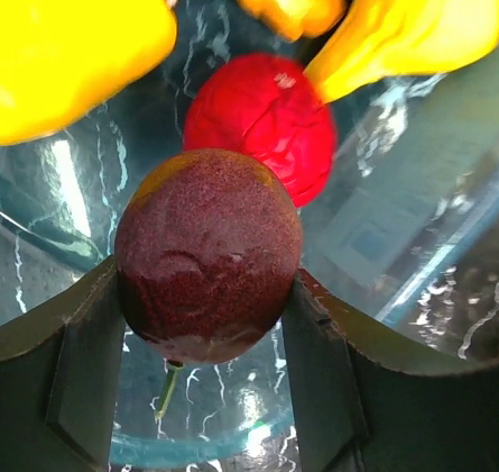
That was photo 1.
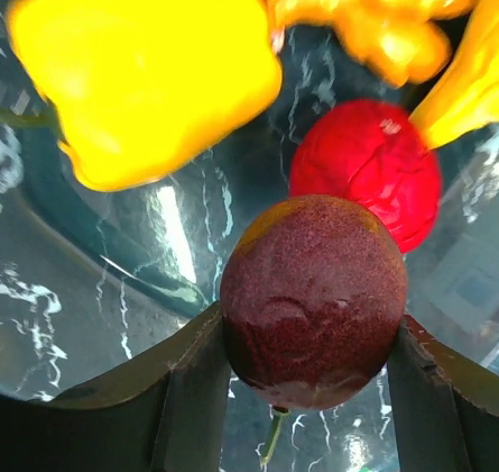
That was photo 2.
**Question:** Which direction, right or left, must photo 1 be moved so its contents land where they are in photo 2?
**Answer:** right

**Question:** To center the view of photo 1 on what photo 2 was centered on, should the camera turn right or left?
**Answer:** left

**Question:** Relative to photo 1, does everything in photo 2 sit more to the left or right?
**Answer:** right

